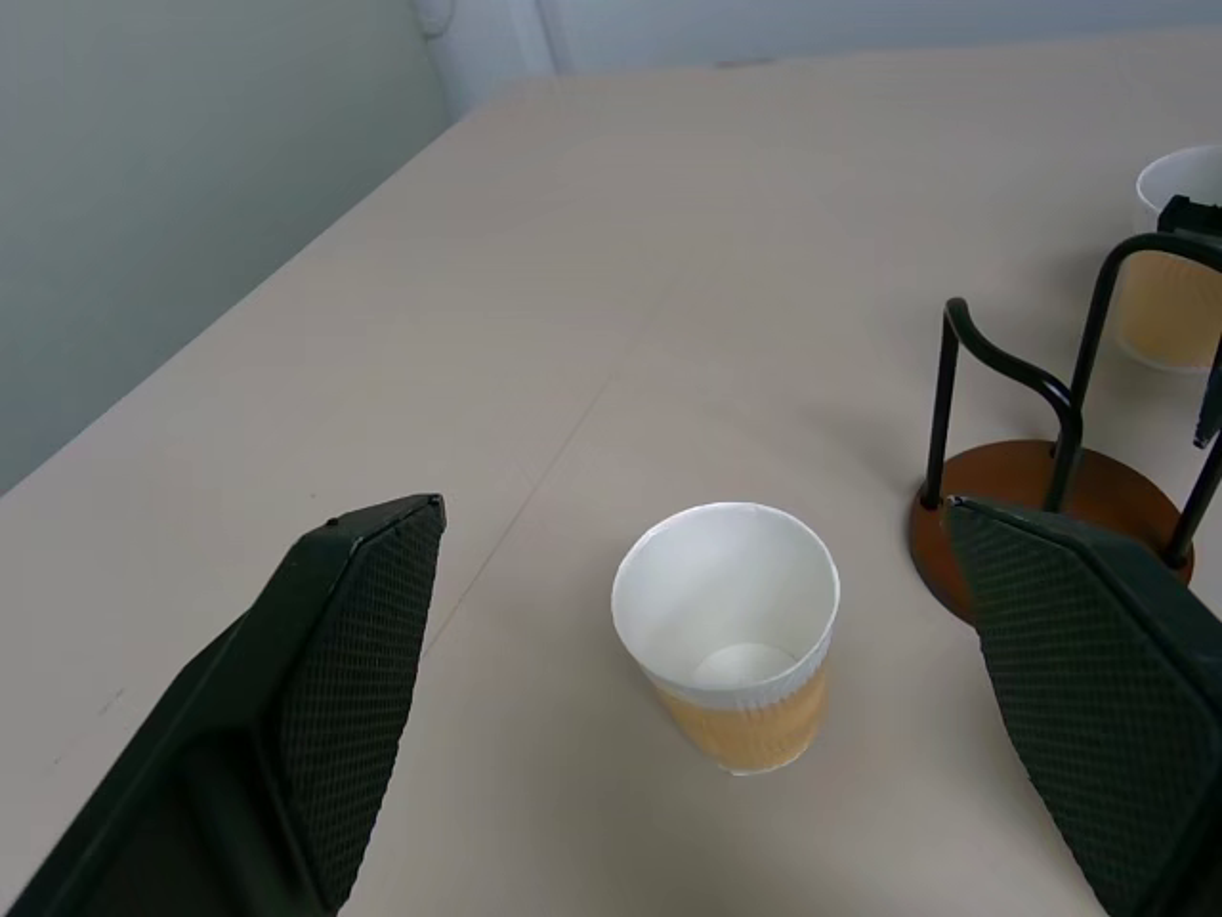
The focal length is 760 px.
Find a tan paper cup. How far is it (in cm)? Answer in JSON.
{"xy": [728, 591], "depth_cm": 27.3}
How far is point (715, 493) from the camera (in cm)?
36.9
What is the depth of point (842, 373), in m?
0.400
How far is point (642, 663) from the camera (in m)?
0.222
